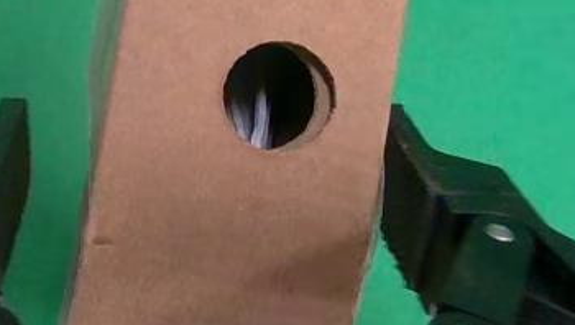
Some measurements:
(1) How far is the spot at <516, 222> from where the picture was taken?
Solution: From the lens, the spot at <516, 222> is about 12.6cm away.
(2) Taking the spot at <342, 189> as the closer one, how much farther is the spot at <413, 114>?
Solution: Behind the spot at <342, 189>, at a greater camera distance, sits the spot at <413, 114>, by 25.7cm.
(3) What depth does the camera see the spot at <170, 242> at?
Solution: The estimated depth of the spot at <170, 242> from the camera is 12.0cm.
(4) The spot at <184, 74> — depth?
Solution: From the viewpoint of this photo, the spot at <184, 74> is 11.9cm away.
